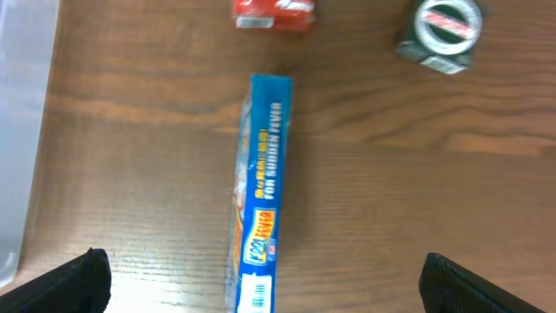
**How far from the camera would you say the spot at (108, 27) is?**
about 28.5 cm

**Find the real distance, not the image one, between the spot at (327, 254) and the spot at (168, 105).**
about 20.4 cm

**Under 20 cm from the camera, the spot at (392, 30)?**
nope

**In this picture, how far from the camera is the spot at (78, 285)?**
about 7.7 cm

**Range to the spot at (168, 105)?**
about 28.8 cm

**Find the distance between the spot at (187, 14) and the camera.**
about 29.4 cm

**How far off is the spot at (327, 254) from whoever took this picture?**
about 29.7 cm

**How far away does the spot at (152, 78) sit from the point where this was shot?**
about 28.8 cm

